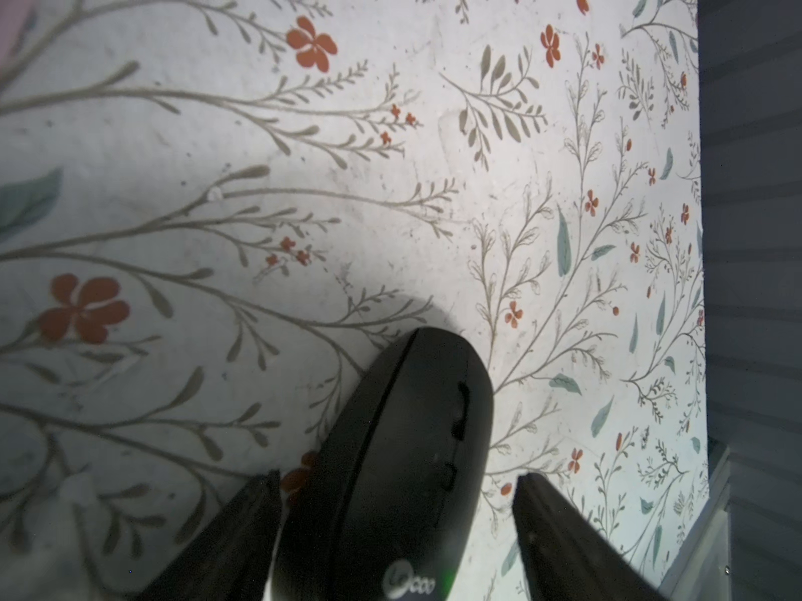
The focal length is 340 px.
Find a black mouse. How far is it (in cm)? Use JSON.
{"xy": [381, 516], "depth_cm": 8.5}
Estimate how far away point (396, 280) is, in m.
0.120
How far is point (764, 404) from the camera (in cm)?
35.7
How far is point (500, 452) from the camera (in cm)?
15.6
